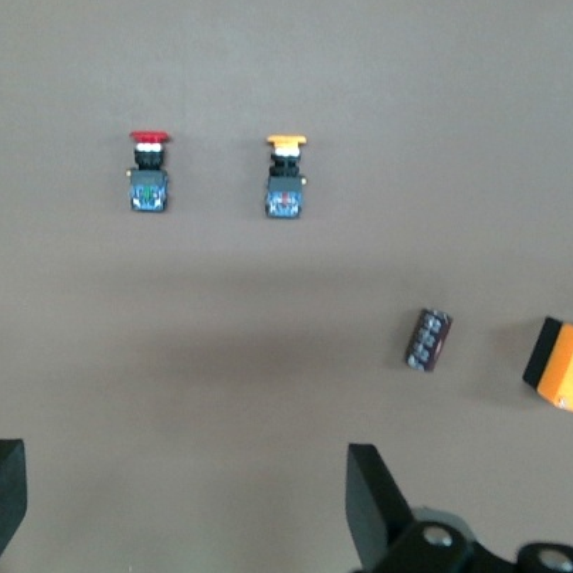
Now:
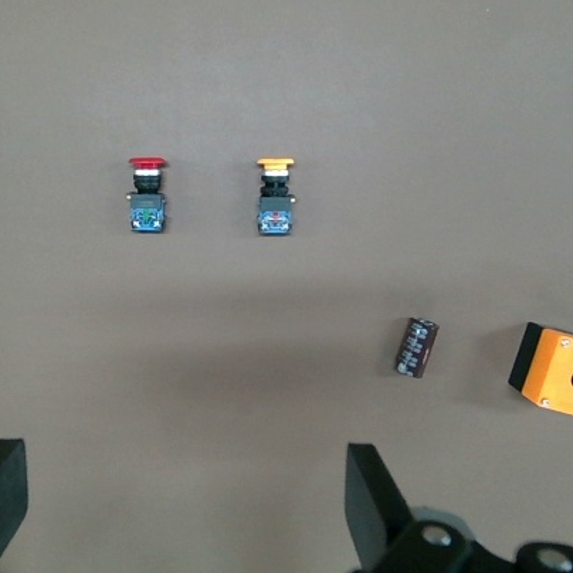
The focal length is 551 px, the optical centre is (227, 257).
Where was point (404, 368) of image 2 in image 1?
[415, 361]
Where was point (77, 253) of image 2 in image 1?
[73, 231]
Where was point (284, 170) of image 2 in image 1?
[295, 149]
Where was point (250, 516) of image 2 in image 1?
[248, 510]
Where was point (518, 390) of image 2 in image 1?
[533, 388]
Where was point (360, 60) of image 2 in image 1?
[381, 32]
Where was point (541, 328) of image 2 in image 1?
[559, 323]
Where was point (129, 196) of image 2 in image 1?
[129, 172]
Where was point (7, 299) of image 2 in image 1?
out of view
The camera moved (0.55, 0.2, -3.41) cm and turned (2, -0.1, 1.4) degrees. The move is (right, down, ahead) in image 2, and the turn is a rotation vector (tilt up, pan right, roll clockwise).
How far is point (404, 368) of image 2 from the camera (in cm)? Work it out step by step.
In image 1: (415, 361)
Lens distortion: small
Without the rotation = (415, 361) rotated by (-2, 0.1, -1.4) degrees = (420, 376)
Disparity in x = 420 - 404 = 16 px
Pixels from centre = 420 - 227 = 193 px
Depth = (focal length · move right - pixels from centre · move ahead) / disparity = (551 · 0.55 - 193 · (-3.41)) / 16 = (303.05 - (-658.13)) / 16 = 961.18 / 16 = 60.1 cm
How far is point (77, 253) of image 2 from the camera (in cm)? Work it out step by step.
In image 1: (73, 231)
Lens distortion: small
Without the rotation = (73, 231) rotated by (-2, 0.1, -1.4) degrees = (74, 254)
Disparity in x = 74 - 77 = -3 px, too small to triangulate
Depth by eye ≈ 61.7 cm
